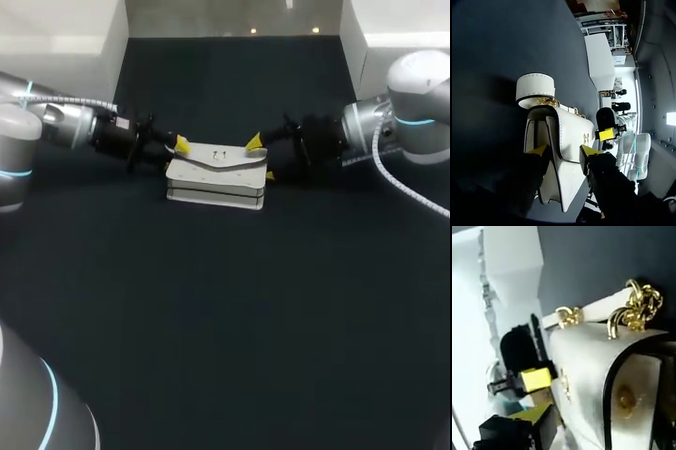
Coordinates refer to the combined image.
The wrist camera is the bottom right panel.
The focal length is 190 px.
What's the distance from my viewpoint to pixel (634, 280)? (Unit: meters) 0.12 m
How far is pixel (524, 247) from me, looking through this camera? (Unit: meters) 0.45 m
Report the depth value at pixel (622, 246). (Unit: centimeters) 12 cm
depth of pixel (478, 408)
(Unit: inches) 101 in
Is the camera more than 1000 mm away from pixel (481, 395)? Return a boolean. true
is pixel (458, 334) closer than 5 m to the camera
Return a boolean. true
